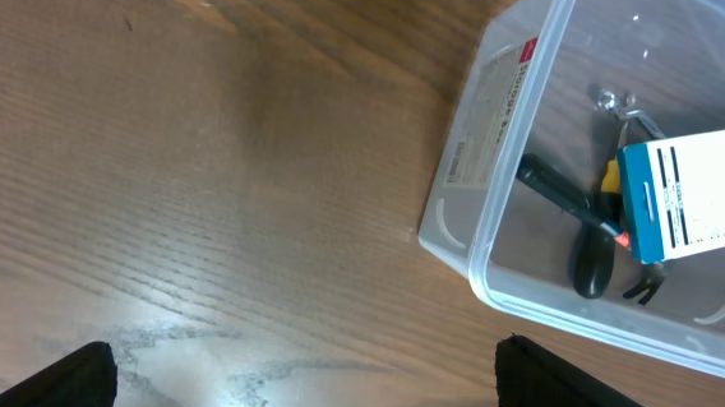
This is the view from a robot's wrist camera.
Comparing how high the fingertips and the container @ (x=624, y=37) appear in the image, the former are lower.
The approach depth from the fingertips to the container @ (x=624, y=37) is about 25.3 cm.
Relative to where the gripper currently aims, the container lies 22.1 cm right and 5.5 cm up.
